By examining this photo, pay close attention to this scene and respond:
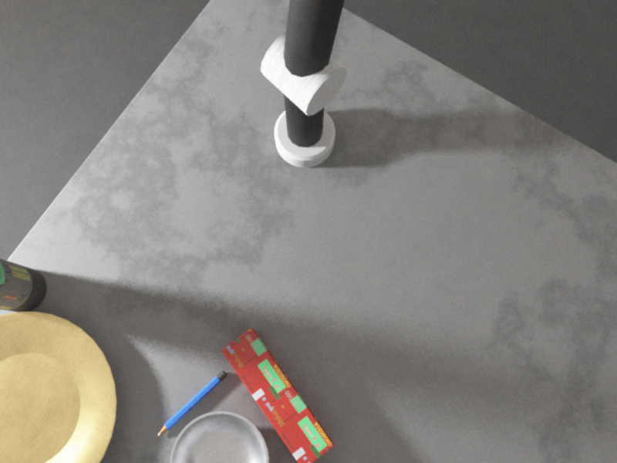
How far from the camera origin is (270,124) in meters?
0.796

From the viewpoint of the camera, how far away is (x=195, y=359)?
721 millimetres

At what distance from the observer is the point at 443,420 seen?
0.705 meters

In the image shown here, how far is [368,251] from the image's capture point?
754 mm

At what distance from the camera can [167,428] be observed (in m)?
0.694

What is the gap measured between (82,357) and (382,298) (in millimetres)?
402

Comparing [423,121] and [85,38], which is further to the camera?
[85,38]

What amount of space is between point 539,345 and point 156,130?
60.8cm

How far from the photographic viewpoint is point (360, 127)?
2.607 ft

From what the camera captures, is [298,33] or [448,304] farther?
[448,304]

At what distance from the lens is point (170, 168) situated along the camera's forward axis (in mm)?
780

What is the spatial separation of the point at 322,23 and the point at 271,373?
41.5cm

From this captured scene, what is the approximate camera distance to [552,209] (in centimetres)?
76.7

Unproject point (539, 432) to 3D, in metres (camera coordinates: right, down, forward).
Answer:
(0.296, 0.257, 0.701)

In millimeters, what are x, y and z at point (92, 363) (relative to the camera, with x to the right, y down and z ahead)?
(-277, 169, 704)

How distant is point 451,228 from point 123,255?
0.455 metres

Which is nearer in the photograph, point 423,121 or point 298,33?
point 298,33

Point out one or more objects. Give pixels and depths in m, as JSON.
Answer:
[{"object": "box", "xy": [278, 397], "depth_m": 0.676}]
